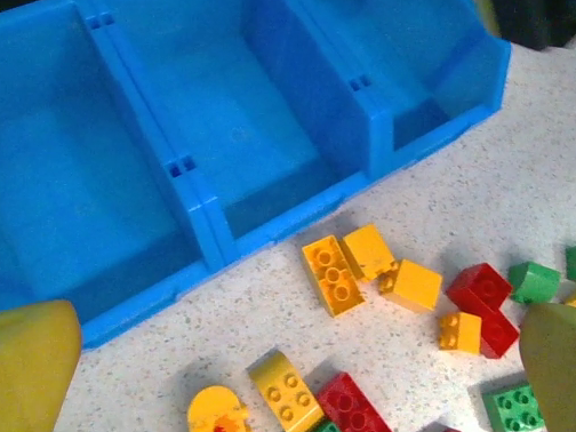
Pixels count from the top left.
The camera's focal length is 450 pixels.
<question>Is the 2 cm finger gap wide enough to fit the yellow brick at [412, 286]?</question>
<answer>No</answer>
<question>In camera terms, the target is the red lego at [478, 292]: what left/right, up/down and forward/back move should the yellow brick at [412, 286] make to get there? Measure in centimeters. Use signs: + is right and down and forward.</question>
<answer>[5.8, 0.6, 0.1]</answer>
